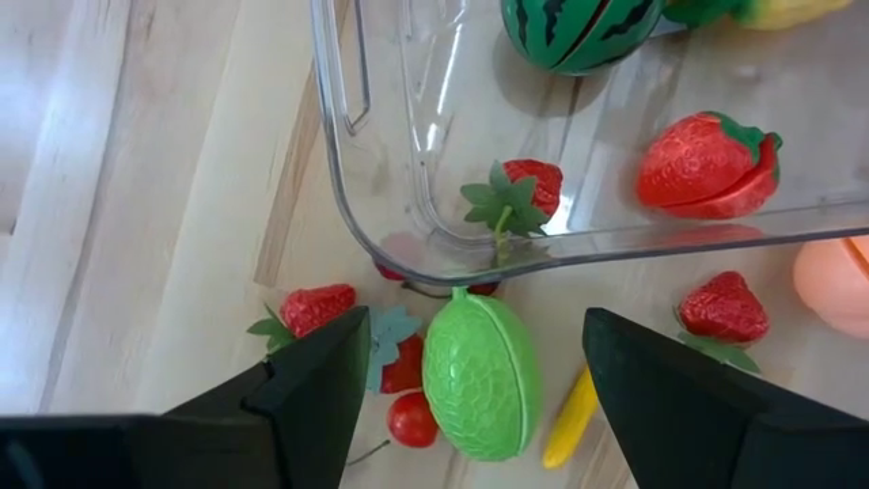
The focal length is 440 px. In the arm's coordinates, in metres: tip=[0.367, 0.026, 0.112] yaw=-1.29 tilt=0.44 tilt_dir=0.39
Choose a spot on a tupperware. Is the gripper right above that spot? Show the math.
Tupperware: pixel (441, 106)
Where the gripper would land: (472, 310)
Error right in the picture ~ -0.014 m
Error up in the picture ~ 0.099 m
Picture right, in the arm's axes = (cos(yaw), sin(yaw)) = (cos(-1.29), sin(-1.29)) = (0.277, -0.961)
Picture up, in the arm's axes = (-sin(yaw), cos(yaw)) = (0.961, 0.277)
Move = error right * picture right + error up * picture up = -0.014 * (0.277, -0.961) + 0.099 * (0.961, 0.277) = (0.091, 0.041) m
Goal = tip + move = (0.367, 0.026) + (0.091, 0.041) = (0.458, 0.067) m
Length of the move = sqrt(0.091**2 + 0.041**2) = 0.100 m
Lined up (within 0.02 m)? 0.100 >= 0.02, so no
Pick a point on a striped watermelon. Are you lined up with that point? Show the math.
Striped watermelon: pixel (575, 35)
Where the gripper would land: (472, 310)
Error right in the picture ~ 0.038 m
Error up in the picture ~ 0.103 m
Picture right, in the arm's axes = (cos(yaw), sin(yaw)) = (cos(-1.29), sin(-1.29)) = (0.277, -0.961)
Picture up, in the arm's axes = (-sin(yaw), cos(yaw)) = (0.961, 0.277)
Move = error right * picture right + error up * picture up = 0.038 * (0.277, -0.961) + 0.103 * (0.961, 0.277) = (0.110, -0.008) m
Goal = tip + move = (0.367, 0.026) + (0.110, -0.008) = (0.477, 0.018) m
Length of the move = sqrt(0.110**2 + (-0.008)**2) = 0.110 m
Lined up (within 0.02 m)? 0.110 >= 0.02, so no
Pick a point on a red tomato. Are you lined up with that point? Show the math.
Red tomato: pixel (412, 423)
Where the gripper would land: (472, 310)
Error right in the picture ~ -0.027 m
Error up in the picture ~ -0.050 m
Picture right, in the arm's axes = (cos(yaw), sin(yaw)) = (cos(-1.29), sin(-1.29)) = (0.277, -0.961)
Picture up, in the arm's axes = (-sin(yaw), cos(yaw)) = (0.961, 0.277)
Move = error right * picture right + error up * picture up = -0.027 * (0.277, -0.961) + (-0.050) * (0.961, 0.277) = (-0.056, 0.012) m
Goal = tip + move = (0.367, 0.026) + (-0.056, 0.012) = (0.311, 0.038) m
Length of the move = sqrt((-0.056)**2 + 0.012**2) = 0.057 m
Lined up (within 0.02 m)? 0.057 >= 0.02, so no
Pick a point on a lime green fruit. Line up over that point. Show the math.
Lime green fruit: pixel (481, 375)
Where the gripper would land: (472, 310)
Error right in the picture ~ 0.003 m
Error up in the picture ~ -0.025 m
Picture right, in the arm's axes = (cos(yaw), sin(yaw)) = (cos(-1.29), sin(-1.29)) = (0.277, -0.961)
Picture up, in the arm's axes = (-sin(yaw), cos(yaw)) = (0.961, 0.277)
Move = error right * picture right + error up * picture up = 0.003 * (0.277, -0.961) + (-0.025) * (0.961, 0.277) = (-0.023, -0.010) m
Goal = tip + move = (0.367, 0.026) + (-0.023, -0.010) = (0.344, 0.016) m
Length of the move = sqrt((-0.023)**2 + (-0.010)**2) = 0.025 m
Lined up to begin with (within 0.02 m)? 0.025 >= 0.02, so no
